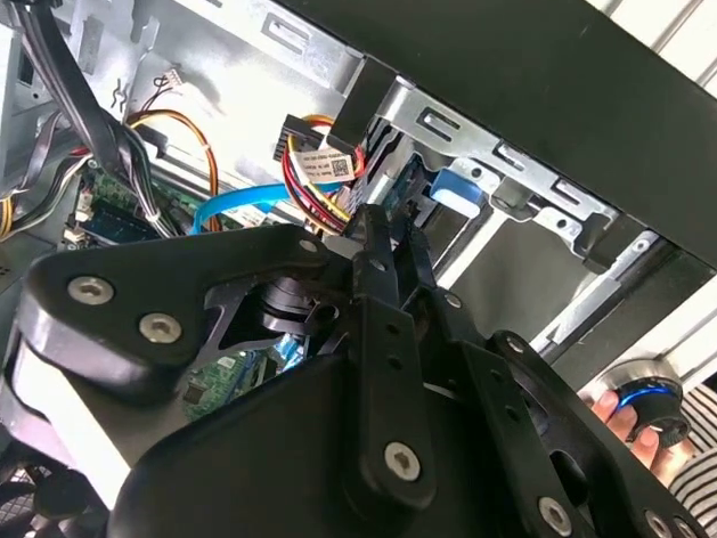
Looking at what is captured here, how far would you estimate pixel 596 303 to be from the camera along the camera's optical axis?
0.519ft

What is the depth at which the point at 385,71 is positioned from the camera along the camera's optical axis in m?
0.12

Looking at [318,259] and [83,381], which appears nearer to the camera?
[83,381]

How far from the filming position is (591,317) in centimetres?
16.0

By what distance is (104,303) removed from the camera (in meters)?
0.07

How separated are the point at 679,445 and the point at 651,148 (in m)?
0.38

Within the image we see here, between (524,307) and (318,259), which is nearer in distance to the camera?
(318,259)

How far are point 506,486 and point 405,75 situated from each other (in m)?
0.10

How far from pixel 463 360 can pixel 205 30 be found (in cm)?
25.8

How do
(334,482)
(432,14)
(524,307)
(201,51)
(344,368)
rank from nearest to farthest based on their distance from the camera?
1. (334,482)
2. (344,368)
3. (432,14)
4. (524,307)
5. (201,51)

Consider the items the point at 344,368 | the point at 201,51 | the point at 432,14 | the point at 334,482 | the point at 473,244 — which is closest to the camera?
the point at 334,482

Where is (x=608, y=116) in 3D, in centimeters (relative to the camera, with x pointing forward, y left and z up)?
(11.9, -6.6, 4.0)

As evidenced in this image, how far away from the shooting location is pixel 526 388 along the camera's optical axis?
110 millimetres

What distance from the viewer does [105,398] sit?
65mm

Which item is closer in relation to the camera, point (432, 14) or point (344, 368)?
point (344, 368)

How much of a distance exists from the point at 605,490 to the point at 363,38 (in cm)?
11.2

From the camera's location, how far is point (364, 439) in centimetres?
6.4

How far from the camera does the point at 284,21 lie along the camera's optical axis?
11.1 cm

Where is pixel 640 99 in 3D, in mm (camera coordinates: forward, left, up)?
(117, -73, 44)

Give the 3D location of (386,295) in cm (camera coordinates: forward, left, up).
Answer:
(10.7, -0.7, -0.6)

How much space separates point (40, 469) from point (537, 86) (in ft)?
1.39

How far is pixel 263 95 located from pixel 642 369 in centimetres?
38.2

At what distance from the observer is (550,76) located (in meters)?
0.11
